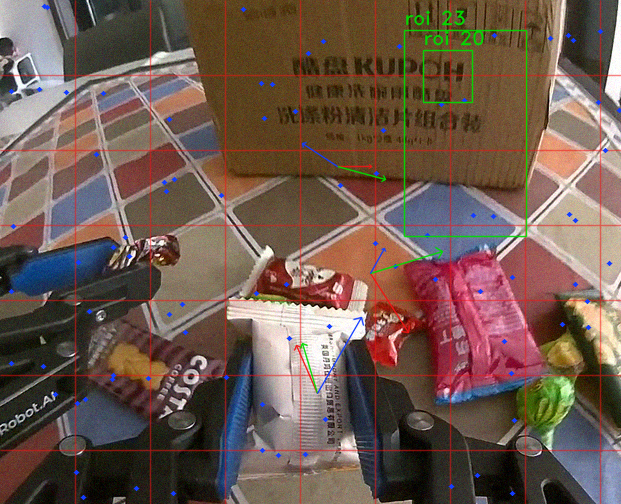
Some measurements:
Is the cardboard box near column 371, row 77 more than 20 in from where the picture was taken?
Nope.
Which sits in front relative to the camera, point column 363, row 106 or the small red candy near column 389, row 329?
small red candy near column 389, row 329
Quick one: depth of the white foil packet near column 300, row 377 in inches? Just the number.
4.0
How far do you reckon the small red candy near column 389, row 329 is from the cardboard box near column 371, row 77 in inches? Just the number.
5.7
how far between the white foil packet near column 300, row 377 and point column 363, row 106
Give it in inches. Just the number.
6.9
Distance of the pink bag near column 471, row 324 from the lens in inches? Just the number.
6.1
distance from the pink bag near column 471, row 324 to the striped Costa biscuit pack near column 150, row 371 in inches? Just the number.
6.1
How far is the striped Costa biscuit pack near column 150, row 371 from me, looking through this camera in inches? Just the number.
6.5
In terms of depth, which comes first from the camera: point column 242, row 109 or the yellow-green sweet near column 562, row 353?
yellow-green sweet near column 562, row 353
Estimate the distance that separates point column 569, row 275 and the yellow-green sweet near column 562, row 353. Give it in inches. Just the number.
2.7
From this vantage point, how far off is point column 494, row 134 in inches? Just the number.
8.2
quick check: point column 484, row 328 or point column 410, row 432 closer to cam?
point column 410, row 432
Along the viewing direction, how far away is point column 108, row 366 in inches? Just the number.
6.6
